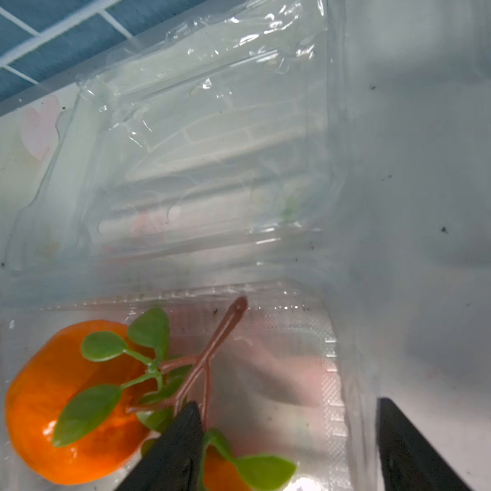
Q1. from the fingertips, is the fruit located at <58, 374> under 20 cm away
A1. Yes.

